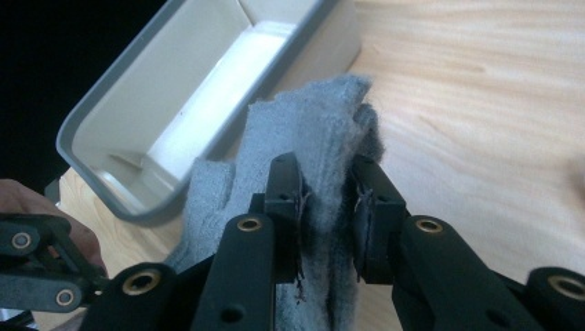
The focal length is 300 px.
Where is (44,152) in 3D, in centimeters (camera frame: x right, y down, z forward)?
(-86.2, -4.9, 103.9)

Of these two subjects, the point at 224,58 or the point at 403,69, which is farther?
the point at 224,58

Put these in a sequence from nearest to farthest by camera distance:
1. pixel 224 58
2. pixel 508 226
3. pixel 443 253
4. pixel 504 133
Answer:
pixel 443 253
pixel 508 226
pixel 504 133
pixel 224 58

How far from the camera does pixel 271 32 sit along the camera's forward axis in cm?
36.2

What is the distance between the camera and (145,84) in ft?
1.055

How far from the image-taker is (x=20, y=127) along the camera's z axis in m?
0.951

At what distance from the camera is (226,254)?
0.204ft

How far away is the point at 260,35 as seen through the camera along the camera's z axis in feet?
1.208

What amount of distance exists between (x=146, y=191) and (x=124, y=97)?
0.101 m

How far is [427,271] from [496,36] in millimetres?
268

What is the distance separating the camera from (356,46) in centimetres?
28.2

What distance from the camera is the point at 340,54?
0.265m

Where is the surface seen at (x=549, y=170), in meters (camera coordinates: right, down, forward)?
(0.163, 0.003, 0.187)

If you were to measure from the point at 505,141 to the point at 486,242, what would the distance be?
2.87 inches

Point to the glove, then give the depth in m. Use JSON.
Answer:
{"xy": [324, 138], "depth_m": 0.090}

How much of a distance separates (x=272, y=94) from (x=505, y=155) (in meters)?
0.164

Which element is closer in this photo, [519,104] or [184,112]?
[519,104]

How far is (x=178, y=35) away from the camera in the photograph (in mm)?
329
